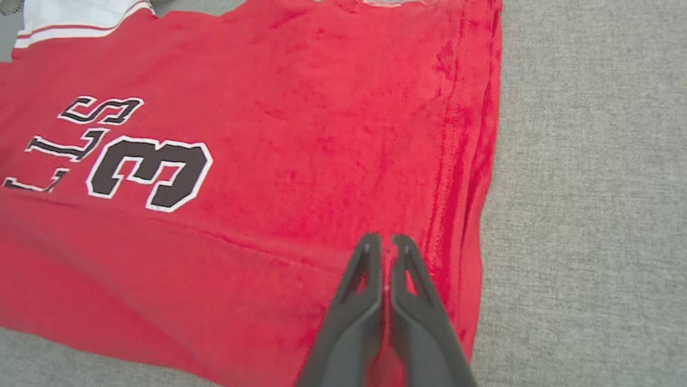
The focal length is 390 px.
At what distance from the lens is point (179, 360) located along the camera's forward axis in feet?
0.562

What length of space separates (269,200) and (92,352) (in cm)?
11.2

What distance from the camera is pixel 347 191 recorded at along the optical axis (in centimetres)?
18.8

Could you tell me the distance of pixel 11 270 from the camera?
202 millimetres

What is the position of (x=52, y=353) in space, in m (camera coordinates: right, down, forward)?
(-0.148, 0.081, 0.198)

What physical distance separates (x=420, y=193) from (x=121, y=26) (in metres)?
0.301

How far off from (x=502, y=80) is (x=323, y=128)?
0.100 metres

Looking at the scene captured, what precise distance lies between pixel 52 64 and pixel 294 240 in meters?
0.294

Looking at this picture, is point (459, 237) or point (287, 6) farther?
point (287, 6)

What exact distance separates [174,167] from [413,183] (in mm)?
139

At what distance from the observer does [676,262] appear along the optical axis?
0.136 metres

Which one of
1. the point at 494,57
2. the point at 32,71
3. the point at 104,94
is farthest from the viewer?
the point at 32,71

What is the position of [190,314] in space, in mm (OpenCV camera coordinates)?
(-63, 50, 161)

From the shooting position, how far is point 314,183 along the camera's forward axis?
196 mm

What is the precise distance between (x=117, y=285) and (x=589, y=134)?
22.4 centimetres

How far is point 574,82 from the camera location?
0.625 ft

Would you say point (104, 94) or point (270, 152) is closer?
point (270, 152)

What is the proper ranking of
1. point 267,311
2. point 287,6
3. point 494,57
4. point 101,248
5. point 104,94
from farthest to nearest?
point 104,94 → point 287,6 → point 494,57 → point 101,248 → point 267,311

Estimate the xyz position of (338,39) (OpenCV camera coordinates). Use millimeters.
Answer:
(-3, -95, 243)

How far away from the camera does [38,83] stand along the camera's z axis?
326mm

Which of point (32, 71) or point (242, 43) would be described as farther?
point (32, 71)

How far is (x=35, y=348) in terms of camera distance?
203 millimetres

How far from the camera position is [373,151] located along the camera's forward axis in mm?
196
